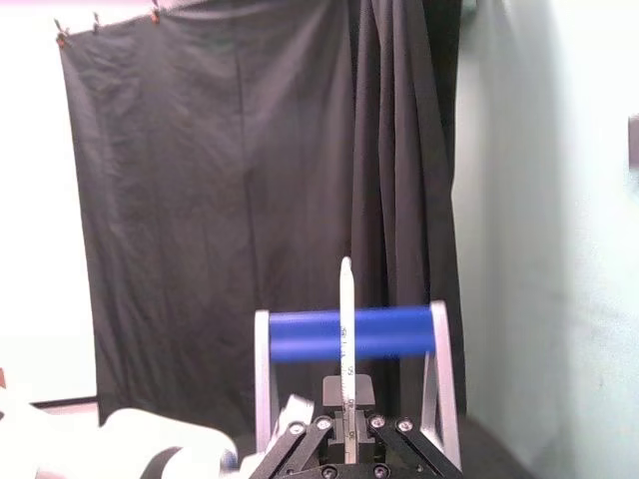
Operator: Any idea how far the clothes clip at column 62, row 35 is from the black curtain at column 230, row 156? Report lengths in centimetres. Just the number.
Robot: 83
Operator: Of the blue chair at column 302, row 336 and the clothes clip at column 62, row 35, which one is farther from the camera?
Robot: clothes clip
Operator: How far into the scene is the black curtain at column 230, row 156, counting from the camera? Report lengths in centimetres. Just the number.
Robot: 132
